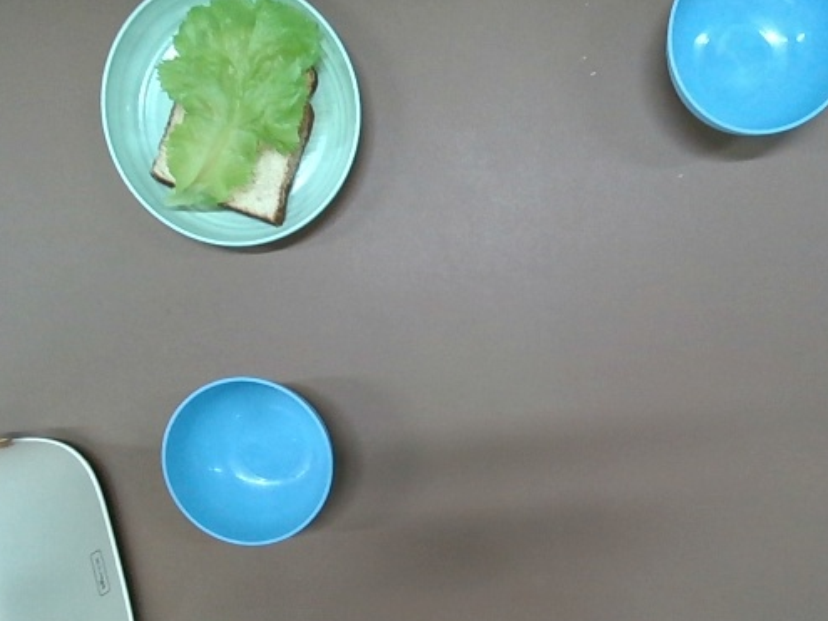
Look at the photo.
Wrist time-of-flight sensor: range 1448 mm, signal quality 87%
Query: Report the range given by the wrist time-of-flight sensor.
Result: The wrist time-of-flight sensor gives a range of 1448 mm.
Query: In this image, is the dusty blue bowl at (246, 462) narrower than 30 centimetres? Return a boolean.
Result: True
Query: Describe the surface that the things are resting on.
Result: They are resting on a plain, smooth grey-brown surface.
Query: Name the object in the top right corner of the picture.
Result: It is a blue bowl, partly cut off by the edge of the picture.
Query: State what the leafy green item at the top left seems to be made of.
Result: Fresh lettuce leaf
